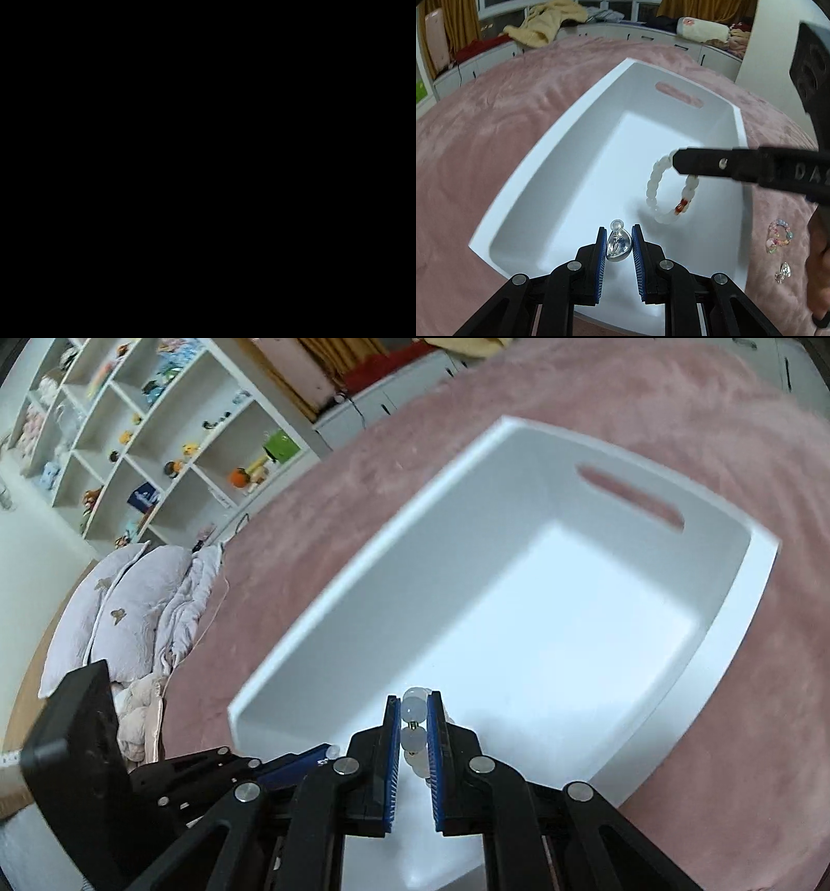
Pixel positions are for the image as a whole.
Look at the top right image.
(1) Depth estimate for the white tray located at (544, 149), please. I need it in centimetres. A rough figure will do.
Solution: around 12 centimetres
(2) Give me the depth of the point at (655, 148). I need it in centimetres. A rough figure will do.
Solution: around 27 centimetres
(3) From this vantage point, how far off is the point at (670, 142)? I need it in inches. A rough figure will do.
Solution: around 11 inches
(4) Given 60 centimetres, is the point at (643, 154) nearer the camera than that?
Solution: yep
